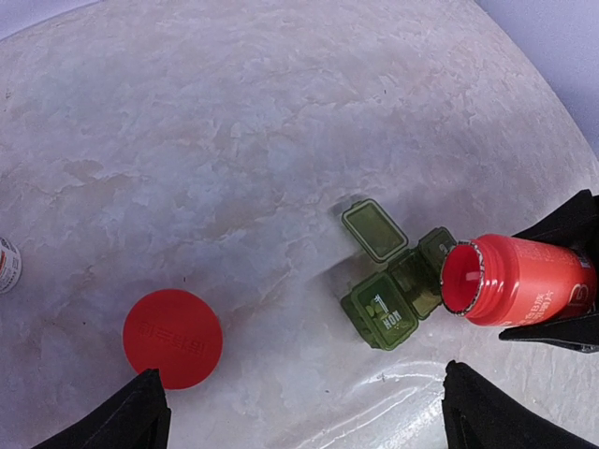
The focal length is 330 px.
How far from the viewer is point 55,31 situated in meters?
0.213

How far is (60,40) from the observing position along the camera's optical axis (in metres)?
0.211

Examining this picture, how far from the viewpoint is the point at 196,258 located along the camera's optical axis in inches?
7.22

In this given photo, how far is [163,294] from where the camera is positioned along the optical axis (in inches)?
6.05

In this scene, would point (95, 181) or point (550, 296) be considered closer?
point (550, 296)

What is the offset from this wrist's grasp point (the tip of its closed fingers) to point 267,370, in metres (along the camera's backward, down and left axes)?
(-0.077, 0.030, 0.020)

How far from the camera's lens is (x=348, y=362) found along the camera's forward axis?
0.604 feet

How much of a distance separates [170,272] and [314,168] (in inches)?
4.62

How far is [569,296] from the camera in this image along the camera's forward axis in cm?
14.2

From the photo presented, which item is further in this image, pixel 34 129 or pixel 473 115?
pixel 473 115

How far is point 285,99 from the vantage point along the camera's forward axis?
0.243 meters

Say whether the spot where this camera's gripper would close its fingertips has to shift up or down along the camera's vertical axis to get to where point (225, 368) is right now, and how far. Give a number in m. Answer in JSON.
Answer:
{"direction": "down", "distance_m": 0.027}

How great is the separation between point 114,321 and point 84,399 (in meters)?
0.050

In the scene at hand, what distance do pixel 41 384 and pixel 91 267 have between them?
78 mm

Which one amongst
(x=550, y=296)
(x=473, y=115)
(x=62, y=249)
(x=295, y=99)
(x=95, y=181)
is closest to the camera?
(x=550, y=296)

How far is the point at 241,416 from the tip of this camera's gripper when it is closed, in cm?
9.0

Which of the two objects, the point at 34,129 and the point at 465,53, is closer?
the point at 34,129

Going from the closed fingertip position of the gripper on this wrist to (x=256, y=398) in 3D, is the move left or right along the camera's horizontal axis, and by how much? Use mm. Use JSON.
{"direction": "left", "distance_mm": 25}

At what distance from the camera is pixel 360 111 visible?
0.258 metres

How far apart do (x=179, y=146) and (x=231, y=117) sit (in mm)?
44

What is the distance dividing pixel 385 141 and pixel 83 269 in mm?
233

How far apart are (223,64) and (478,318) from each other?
25.4 centimetres

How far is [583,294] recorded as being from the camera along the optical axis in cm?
14.4

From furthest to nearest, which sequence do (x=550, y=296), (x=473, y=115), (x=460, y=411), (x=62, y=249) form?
(x=473, y=115)
(x=62, y=249)
(x=550, y=296)
(x=460, y=411)

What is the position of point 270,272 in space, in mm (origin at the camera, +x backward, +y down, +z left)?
(-192, 28, 17)

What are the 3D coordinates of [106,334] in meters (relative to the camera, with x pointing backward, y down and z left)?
(-0.154, 0.060, 0.107)

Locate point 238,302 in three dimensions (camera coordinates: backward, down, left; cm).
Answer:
(-18.1, 4.4, 3.5)
